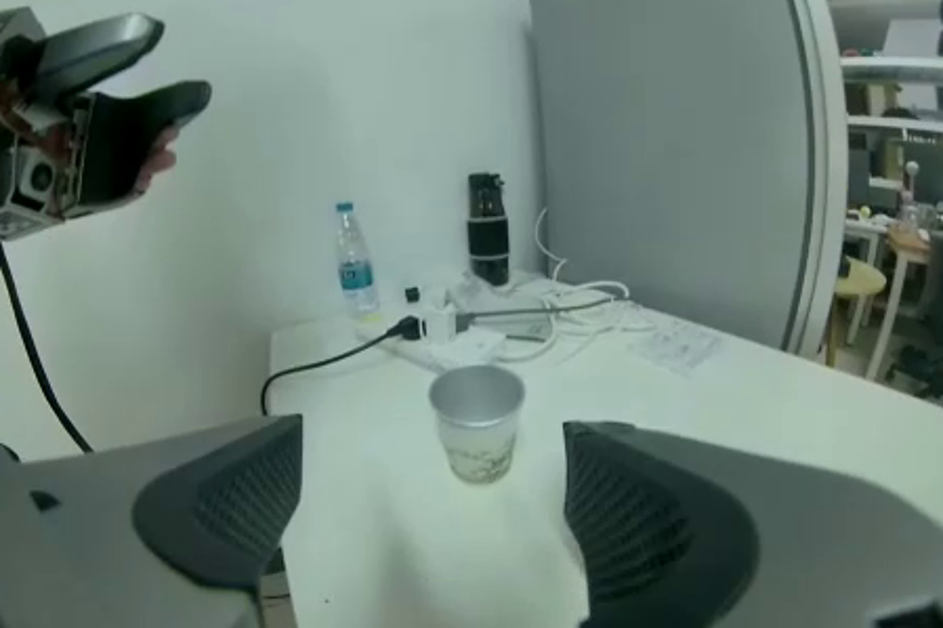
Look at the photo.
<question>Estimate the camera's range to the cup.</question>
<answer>0.27 m</answer>
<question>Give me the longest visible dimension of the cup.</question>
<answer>0.10 m</answer>
